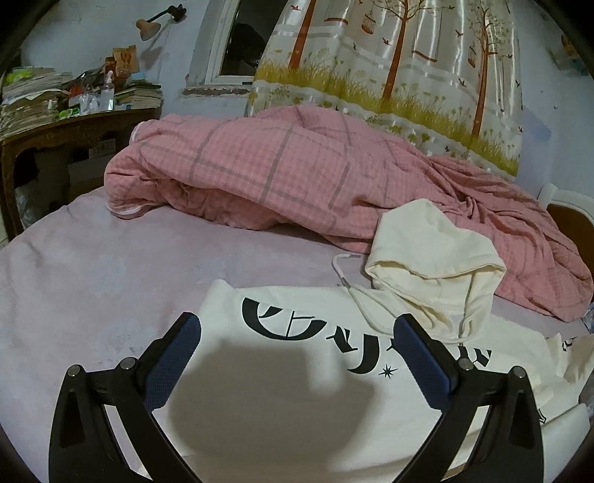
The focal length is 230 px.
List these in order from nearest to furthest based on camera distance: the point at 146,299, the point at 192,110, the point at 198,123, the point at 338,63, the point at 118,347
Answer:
the point at 118,347 < the point at 146,299 < the point at 198,123 < the point at 338,63 < the point at 192,110

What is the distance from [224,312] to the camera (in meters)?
0.214

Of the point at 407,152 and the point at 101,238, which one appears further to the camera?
the point at 407,152

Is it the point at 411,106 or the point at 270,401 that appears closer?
the point at 270,401

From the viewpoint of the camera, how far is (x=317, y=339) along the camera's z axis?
0.218 meters

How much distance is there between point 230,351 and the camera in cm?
18.1

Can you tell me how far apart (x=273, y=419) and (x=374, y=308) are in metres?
0.180

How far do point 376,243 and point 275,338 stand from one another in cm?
22.0

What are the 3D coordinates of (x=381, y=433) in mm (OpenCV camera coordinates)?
(73, 158, 136)

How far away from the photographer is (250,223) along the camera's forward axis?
38.6 centimetres

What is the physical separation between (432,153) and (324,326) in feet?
2.996

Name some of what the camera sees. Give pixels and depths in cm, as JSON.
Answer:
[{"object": "lilac bedsheet", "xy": [111, 260], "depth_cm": 23.6}, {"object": "cream hoodie", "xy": [297, 390], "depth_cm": 16.7}, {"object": "pink checked quilt", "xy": [297, 167], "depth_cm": 33.0}]

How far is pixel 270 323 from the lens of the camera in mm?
220

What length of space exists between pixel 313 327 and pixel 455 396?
0.184m

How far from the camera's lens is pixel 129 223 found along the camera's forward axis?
0.329 m

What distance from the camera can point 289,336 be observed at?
21.3cm

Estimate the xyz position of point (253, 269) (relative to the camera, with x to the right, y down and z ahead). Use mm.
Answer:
(-56, 29, 301)

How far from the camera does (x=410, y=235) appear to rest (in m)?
0.366
